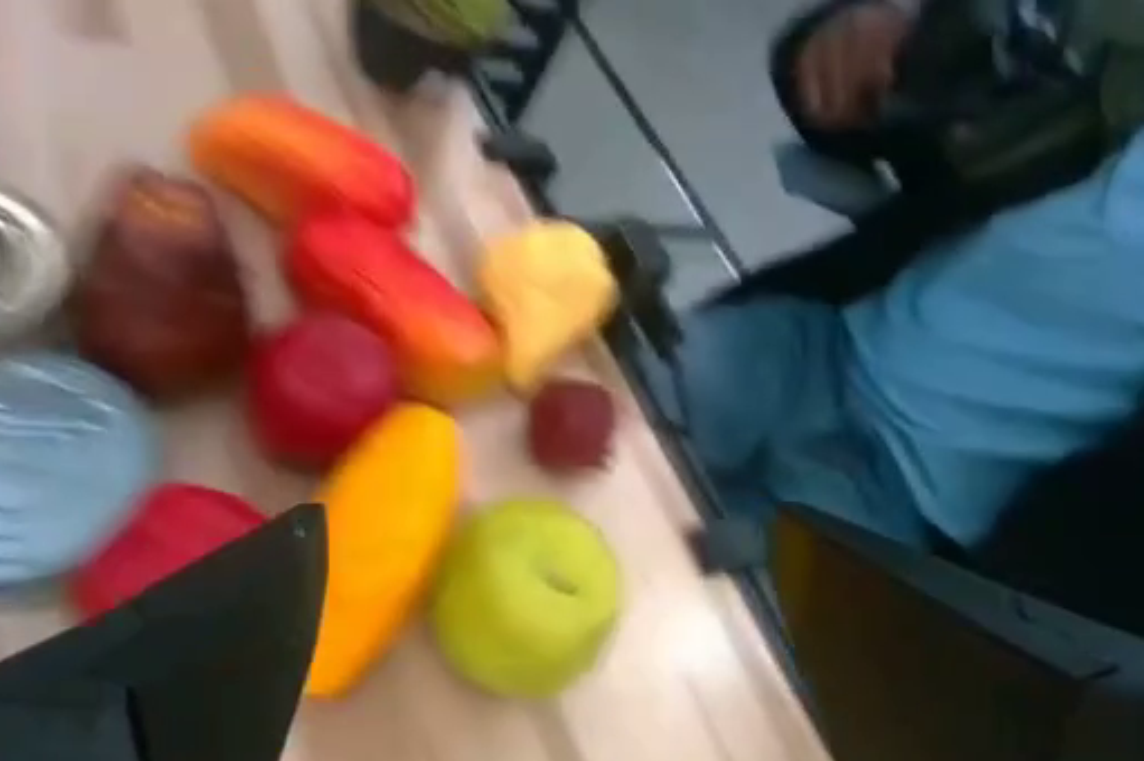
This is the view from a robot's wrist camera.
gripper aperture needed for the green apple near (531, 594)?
6.7 cm
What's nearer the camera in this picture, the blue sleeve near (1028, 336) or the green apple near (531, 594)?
the green apple
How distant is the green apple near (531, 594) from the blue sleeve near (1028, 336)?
56.6 cm
